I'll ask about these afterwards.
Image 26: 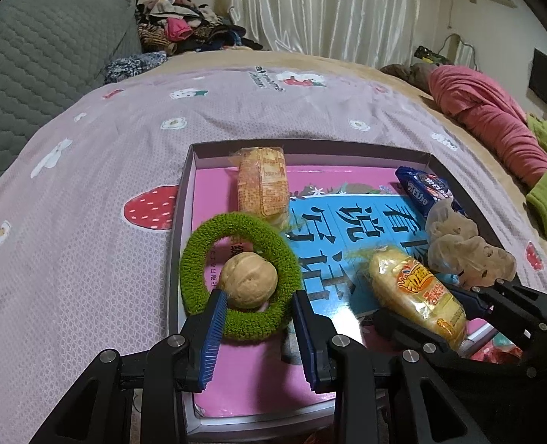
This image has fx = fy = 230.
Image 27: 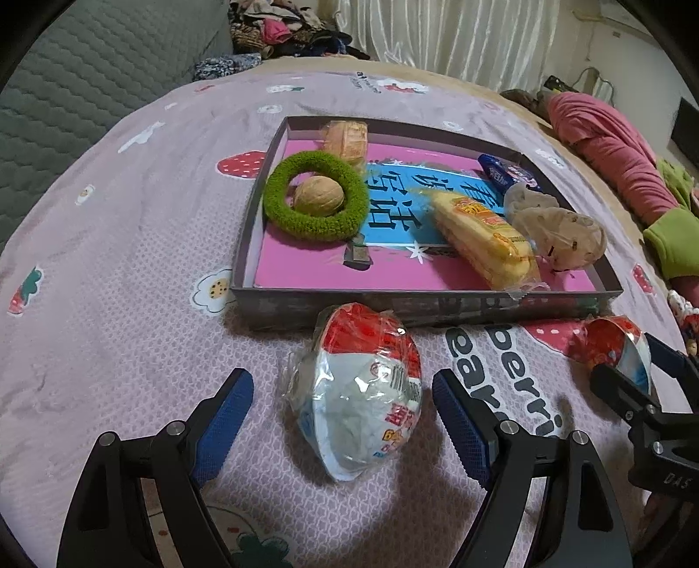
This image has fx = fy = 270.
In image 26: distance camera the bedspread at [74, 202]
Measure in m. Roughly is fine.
around 0.18 meters
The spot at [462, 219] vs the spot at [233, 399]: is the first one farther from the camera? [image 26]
yes
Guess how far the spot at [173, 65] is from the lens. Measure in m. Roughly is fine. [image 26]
around 0.77 meters
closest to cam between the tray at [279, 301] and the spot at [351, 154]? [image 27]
the tray at [279, 301]
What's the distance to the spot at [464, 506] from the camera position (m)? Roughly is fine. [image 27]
around 0.09 meters
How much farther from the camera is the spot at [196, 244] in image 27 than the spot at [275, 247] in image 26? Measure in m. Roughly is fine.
0.02 meters
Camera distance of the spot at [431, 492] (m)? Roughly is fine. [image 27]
around 0.09 meters
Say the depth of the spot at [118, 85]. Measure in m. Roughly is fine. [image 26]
around 0.48 meters
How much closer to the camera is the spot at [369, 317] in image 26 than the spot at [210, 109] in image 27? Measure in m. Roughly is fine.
0.18 meters
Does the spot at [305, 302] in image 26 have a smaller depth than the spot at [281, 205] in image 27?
yes
